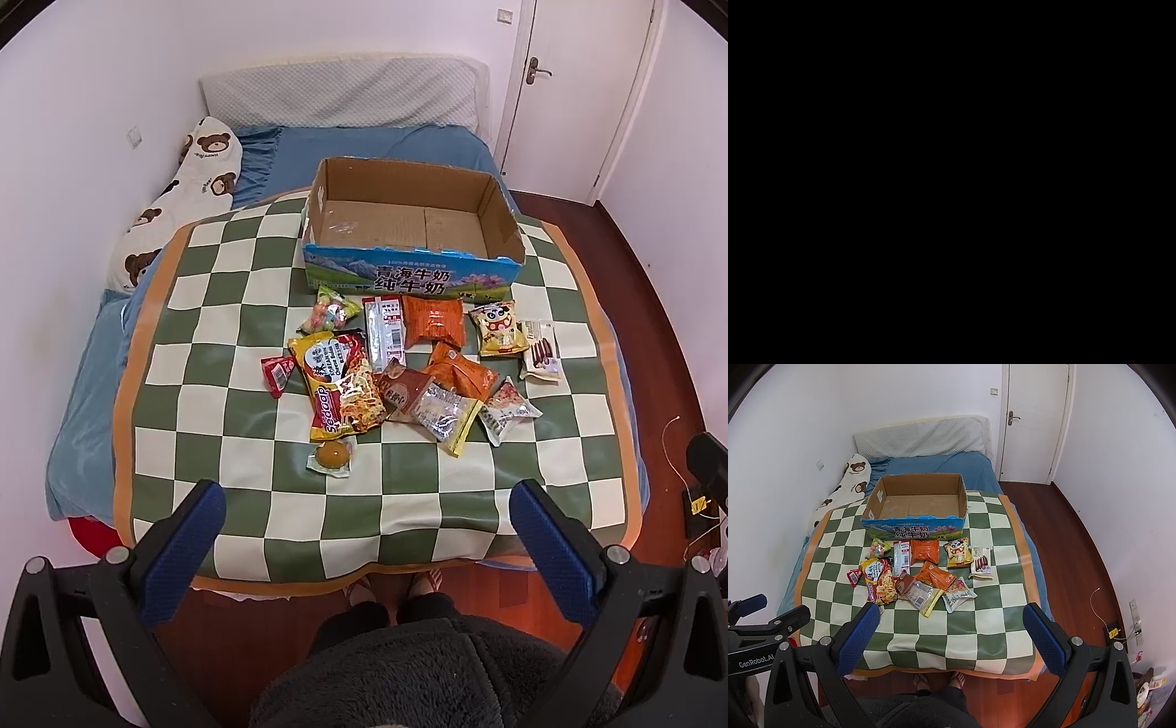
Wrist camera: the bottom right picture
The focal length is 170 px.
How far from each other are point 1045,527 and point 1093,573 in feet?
2.31

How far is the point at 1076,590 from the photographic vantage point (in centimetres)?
120.6

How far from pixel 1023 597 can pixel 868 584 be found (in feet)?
1.50

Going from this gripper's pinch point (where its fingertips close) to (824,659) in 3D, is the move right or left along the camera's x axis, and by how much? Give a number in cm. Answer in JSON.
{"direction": "left", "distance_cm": 6.3}

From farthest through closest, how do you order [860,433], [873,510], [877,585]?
[860,433] → [873,510] → [877,585]

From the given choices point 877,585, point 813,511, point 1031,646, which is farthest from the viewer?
point 813,511

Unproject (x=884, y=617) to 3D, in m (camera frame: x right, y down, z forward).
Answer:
(-0.190, 0.183, 0.448)

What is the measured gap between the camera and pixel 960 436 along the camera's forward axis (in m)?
1.58

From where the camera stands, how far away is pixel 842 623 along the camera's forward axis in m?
0.42

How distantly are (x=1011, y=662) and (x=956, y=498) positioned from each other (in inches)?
23.90

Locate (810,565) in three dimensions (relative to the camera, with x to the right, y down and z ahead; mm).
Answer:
(-536, 49, 506)

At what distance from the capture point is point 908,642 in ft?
1.28

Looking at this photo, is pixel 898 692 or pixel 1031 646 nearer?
pixel 1031 646

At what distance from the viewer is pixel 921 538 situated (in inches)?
21.95

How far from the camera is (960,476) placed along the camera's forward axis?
63.0cm

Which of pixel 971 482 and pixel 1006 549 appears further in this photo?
pixel 971 482

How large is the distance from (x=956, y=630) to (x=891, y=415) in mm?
2069

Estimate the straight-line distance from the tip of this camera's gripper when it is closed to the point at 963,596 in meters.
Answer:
0.33

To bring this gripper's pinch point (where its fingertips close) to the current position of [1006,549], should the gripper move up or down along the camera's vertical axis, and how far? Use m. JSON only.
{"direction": "up", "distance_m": 0.048}

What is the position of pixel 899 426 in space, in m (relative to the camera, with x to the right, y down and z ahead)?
(-0.555, -1.378, 1.463)

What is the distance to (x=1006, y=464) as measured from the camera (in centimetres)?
192.5

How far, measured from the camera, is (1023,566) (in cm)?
50.8

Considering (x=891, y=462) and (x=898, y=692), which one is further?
(x=891, y=462)

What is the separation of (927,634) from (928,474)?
1.840 feet

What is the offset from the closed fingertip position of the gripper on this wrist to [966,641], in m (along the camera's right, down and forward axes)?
(0.039, 0.181, 0.259)

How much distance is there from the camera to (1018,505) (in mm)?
1784

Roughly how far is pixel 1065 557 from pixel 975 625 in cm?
142.9
